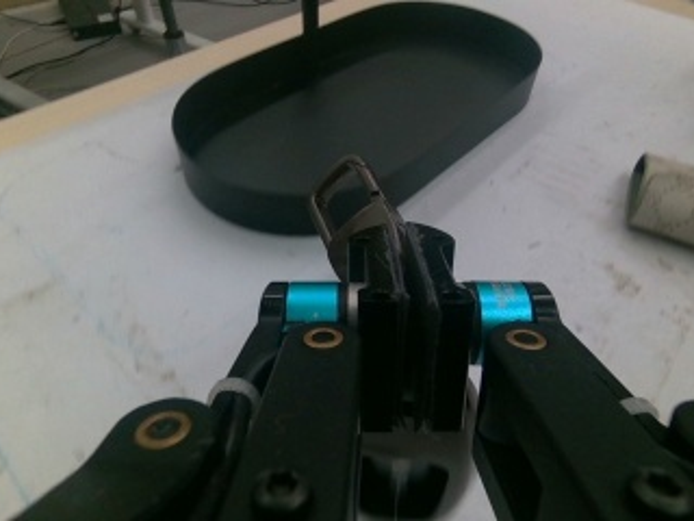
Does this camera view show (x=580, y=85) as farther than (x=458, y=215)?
Yes

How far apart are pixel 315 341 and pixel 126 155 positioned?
27.6 cm

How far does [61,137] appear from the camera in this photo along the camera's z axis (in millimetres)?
314

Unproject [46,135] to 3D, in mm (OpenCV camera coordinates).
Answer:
(-200, -83, 315)

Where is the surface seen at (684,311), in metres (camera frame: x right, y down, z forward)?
(0.169, 0.026, 0.231)

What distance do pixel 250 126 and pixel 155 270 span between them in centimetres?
13.4

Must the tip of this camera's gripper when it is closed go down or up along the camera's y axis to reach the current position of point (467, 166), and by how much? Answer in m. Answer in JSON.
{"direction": "up", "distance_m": 0.069}

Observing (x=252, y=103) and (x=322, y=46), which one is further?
(x=322, y=46)

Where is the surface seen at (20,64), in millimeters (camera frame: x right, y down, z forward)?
(-1072, -645, 1557)

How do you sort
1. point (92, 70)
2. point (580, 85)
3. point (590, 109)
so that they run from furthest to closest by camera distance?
point (92, 70) > point (580, 85) > point (590, 109)

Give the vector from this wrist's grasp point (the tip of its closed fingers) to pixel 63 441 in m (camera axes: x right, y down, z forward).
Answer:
(-0.119, 0.061, 0.067)

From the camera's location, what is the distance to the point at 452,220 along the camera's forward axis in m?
0.270

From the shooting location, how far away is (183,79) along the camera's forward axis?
39.7 centimetres

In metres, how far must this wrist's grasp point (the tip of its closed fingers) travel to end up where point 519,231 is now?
0.177

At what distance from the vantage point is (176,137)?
265mm

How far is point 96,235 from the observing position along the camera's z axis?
25.4 centimetres

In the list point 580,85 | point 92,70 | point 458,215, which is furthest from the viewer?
point 92,70

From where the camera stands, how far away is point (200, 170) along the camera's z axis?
248 millimetres

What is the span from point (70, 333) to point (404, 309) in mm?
185

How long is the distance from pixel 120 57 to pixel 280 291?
1836mm

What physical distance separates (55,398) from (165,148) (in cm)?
17.4

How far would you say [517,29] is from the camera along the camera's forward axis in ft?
1.231

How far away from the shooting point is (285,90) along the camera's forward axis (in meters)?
0.354

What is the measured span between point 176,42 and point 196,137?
1.546m

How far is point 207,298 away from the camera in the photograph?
0.228m

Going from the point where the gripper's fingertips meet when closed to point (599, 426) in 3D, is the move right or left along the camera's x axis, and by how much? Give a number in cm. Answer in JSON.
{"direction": "right", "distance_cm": 1.8}
